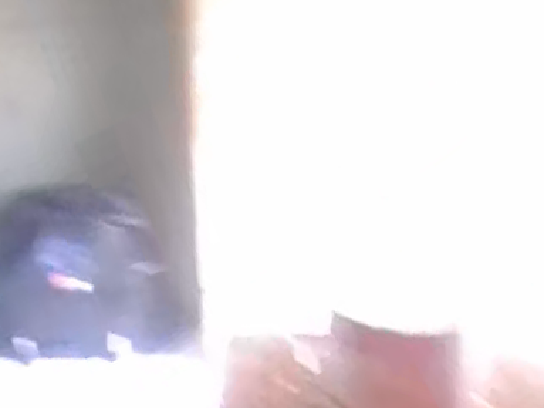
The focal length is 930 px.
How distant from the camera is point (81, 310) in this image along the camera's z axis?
1.73 m

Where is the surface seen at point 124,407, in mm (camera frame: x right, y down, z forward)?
(-302, 416, 1891)

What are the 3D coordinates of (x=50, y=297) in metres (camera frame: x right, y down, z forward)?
(-0.412, 0.175, 1.702)

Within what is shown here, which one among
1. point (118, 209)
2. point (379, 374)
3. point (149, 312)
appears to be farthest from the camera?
point (149, 312)

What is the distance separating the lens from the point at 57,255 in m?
1.65

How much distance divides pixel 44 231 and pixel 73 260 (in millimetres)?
78

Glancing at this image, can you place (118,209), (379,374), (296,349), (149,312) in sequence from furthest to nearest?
(149,312)
(118,209)
(296,349)
(379,374)

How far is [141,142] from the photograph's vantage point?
5.139 feet

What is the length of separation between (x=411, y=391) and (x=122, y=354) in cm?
126.1

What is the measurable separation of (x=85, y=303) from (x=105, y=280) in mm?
65

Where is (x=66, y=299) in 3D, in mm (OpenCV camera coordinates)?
(-385, 179, 1716)

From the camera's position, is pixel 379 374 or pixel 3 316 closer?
pixel 379 374

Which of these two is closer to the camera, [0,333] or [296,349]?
[296,349]

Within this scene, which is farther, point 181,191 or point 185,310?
point 185,310

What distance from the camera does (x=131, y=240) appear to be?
166.7 cm

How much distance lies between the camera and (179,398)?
1.92 m

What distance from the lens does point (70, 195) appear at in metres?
1.59

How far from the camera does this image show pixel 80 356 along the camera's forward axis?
1.80 metres

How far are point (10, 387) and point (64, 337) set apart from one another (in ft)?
0.51

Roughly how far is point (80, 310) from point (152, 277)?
0.15 m

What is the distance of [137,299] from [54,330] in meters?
0.17

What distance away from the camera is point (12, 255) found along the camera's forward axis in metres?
1.66

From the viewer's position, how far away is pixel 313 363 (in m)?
0.81
